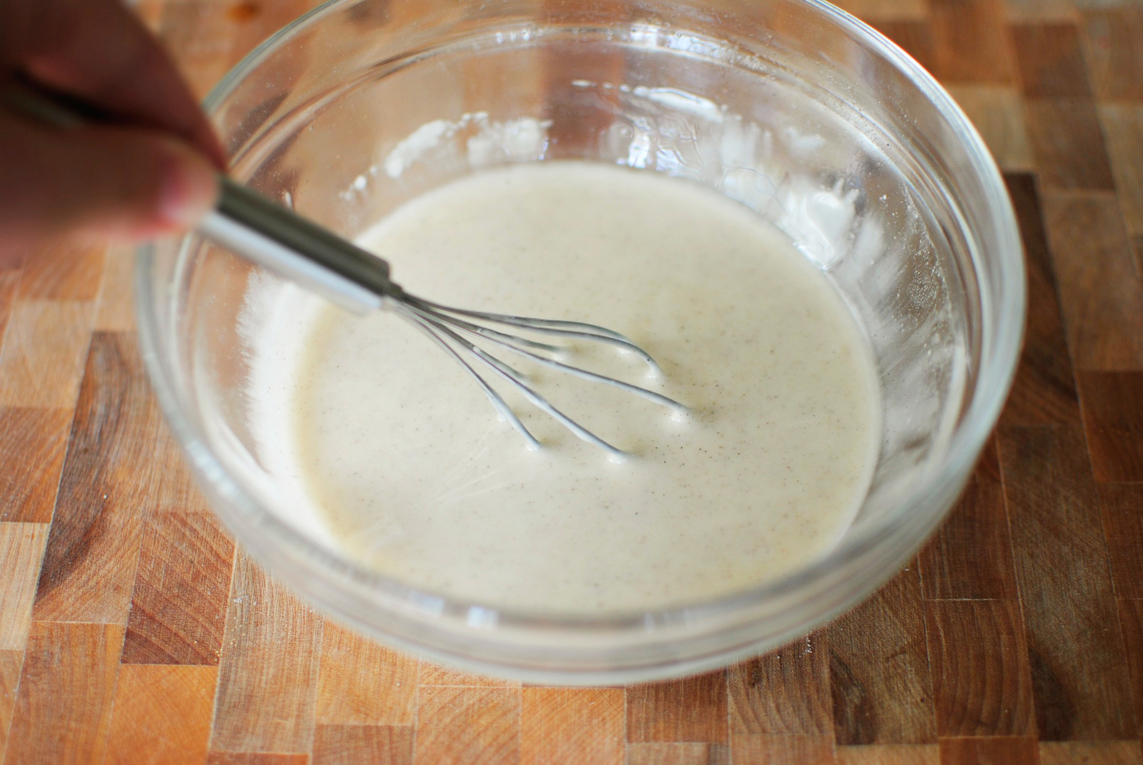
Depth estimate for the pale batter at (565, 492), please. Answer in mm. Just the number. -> 386
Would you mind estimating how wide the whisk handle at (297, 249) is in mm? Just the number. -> 14
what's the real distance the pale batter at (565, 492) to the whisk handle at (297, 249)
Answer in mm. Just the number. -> 109
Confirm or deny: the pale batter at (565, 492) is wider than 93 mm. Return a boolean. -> true
